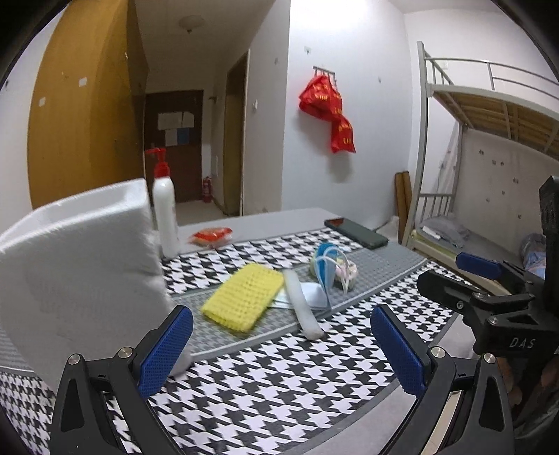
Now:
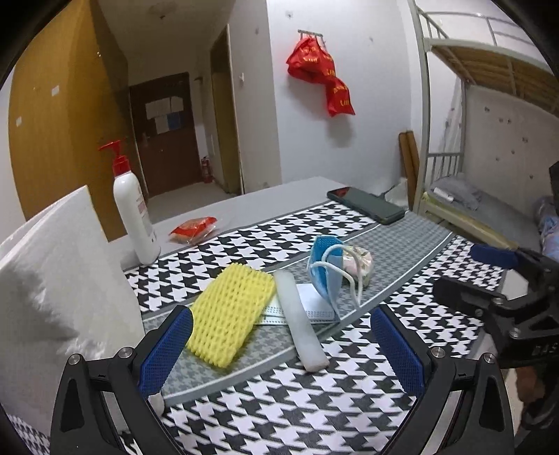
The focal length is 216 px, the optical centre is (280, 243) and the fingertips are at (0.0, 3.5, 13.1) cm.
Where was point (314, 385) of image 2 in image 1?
[312, 349]
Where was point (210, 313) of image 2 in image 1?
[233, 295]
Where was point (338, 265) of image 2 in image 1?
[334, 261]
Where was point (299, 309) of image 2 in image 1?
[302, 298]
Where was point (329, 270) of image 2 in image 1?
[328, 263]
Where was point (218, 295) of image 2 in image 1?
[239, 283]
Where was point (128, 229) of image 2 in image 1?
[160, 226]
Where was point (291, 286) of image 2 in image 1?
[296, 281]
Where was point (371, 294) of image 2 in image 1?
[355, 295]
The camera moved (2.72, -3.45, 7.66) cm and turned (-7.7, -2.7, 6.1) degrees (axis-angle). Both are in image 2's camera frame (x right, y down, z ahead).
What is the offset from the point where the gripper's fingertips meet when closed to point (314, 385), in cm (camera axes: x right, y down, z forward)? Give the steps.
Match in image 1: (312, 349)
Lens distortion: too large to triangulate
Estimated depth ≈ 14.4 cm
Right of the camera ≈ 2.7 cm
Down from the camera ≈ 11.4 cm
Offset = (right, down, depth) - fingertips = (2.7, 11.4, 14.4) - (0.0, 3.5, 13.1) = (2.7, 7.9, 1.3) cm
Between the fingers? no
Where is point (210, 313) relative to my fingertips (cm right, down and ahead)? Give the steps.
Match in image 1: (233, 295)
Lens distortion: too large to triangulate
Estimated depth ≈ 19.0 cm
Right of the camera ≈ -6.7 cm
Down from the camera ≈ 6.7 cm
Offset = (right, down, depth) - fingertips = (-6.7, 6.7, 19.0) - (0.0, 3.5, 13.1) = (-6.7, 3.2, 5.9) cm
Between the fingers? no
